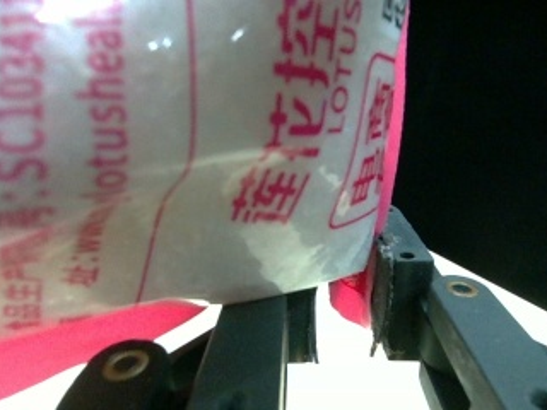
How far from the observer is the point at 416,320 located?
76 mm

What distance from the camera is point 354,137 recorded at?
62 millimetres

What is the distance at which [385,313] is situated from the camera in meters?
0.07

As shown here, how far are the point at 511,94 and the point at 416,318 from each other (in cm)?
33.2

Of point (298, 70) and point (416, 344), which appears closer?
point (298, 70)

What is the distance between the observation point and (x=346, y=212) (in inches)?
2.71

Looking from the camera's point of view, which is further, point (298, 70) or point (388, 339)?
point (388, 339)

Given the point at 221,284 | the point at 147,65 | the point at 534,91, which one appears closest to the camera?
the point at 147,65

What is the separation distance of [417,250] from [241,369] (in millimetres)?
44

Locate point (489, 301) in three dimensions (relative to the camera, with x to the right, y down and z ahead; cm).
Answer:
(4.0, 1.8, 6.5)

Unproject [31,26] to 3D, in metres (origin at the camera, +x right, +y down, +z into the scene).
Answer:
(-0.028, -0.021, 0.046)

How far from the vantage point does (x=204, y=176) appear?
58mm

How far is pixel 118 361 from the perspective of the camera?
0.06 meters

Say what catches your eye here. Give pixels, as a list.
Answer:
- pink-printed plastic pouch (166, 163)

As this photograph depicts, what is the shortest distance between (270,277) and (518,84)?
35.3 cm

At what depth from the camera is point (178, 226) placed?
0.06 meters

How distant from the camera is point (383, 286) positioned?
7.5 centimetres

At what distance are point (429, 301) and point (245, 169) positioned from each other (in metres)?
0.04
